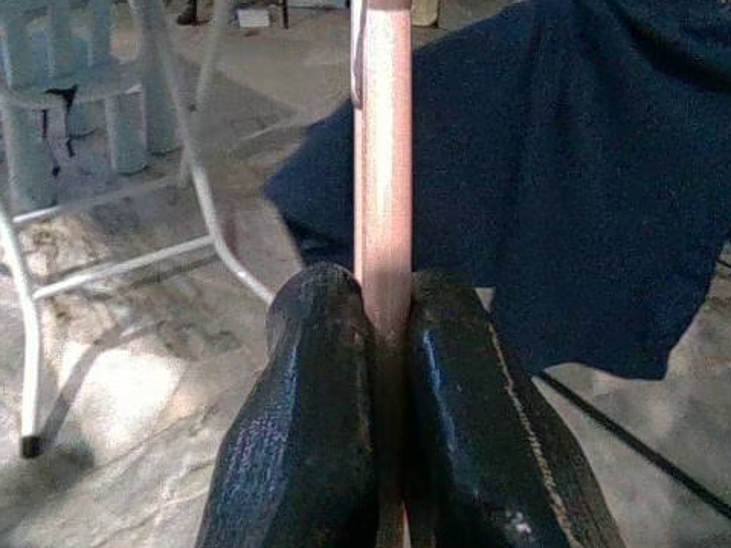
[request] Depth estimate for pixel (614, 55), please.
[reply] 46.4 cm
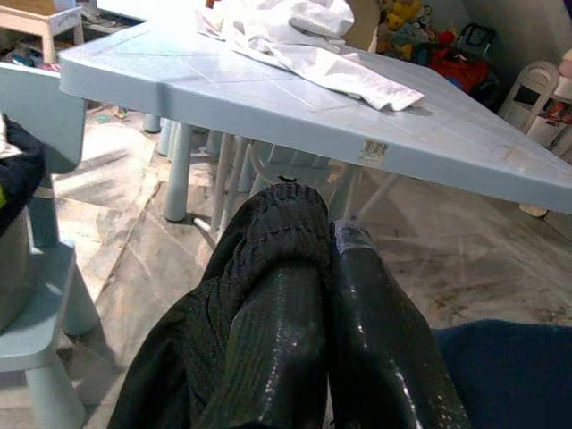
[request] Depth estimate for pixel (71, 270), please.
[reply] 75.9 cm
